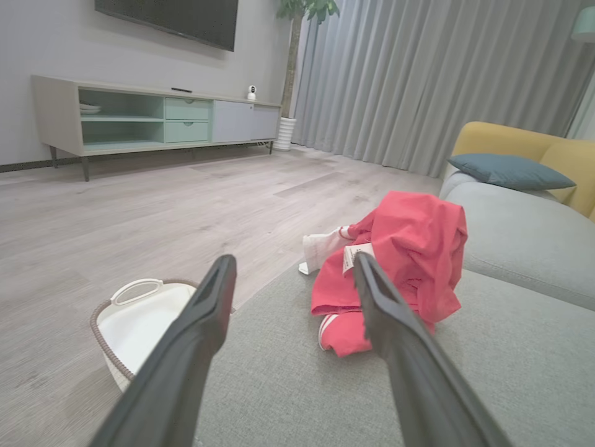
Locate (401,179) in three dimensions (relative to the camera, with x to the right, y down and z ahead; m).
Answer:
(1.075, -0.450, 3.163)

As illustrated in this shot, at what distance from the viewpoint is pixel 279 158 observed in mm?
3088

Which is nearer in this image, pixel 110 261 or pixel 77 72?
pixel 110 261

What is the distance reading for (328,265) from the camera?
357 mm

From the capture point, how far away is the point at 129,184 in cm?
170.9

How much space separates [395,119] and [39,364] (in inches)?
151.13

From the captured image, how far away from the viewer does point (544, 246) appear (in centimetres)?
72.4

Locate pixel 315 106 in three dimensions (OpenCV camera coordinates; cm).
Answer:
(24.2, -153.3, 404.0)

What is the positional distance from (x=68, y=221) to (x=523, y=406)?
1485 mm

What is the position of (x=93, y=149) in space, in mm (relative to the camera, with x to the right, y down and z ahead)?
(-1088, -393, 1592)

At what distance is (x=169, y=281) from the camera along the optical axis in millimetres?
717

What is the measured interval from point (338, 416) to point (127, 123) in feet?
7.015

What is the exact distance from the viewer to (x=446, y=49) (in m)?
3.273

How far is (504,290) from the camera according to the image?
0.466 metres

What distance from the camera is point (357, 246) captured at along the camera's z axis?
0.340 metres

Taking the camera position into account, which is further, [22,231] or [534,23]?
[534,23]

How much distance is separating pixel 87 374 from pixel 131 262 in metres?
0.463

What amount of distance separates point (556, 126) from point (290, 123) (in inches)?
107.11

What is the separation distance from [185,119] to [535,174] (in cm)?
214.3

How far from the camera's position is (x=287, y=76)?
339.0cm

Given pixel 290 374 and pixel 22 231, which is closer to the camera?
pixel 290 374

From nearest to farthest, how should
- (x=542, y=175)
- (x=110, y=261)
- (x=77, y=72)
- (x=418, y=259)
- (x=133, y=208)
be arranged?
(x=418, y=259) < (x=110, y=261) < (x=133, y=208) < (x=542, y=175) < (x=77, y=72)

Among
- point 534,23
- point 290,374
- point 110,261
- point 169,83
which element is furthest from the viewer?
point 534,23
